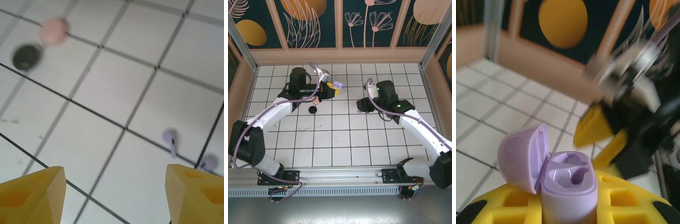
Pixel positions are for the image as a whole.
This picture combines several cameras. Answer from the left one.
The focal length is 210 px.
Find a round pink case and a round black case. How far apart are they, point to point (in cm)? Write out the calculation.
Round pink case: pixel (53, 31), depth ≈ 35.3 cm
Round black case: pixel (27, 57), depth ≈ 34.9 cm
Difference in the image plane ≈ 6.3 cm
Depth difference = 35.3 - 34.9 = 0.4 cm
Distance = √(difference in the image plane² + depth difference²) = √(6.3² + 0.4²) = 6.3 cm
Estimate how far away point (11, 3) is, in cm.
43.3
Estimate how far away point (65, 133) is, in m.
0.306
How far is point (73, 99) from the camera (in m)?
0.322
